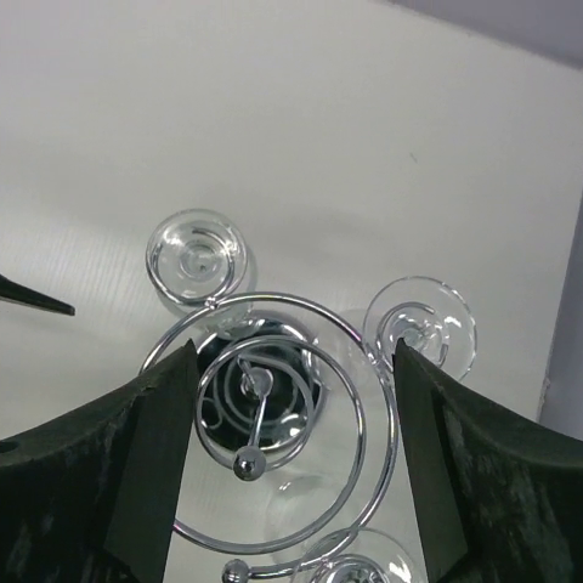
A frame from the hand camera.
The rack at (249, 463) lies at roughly 19 centimetres from the camera.
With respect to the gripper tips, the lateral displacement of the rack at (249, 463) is 2 centimetres to the left.
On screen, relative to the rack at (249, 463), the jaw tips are higher.
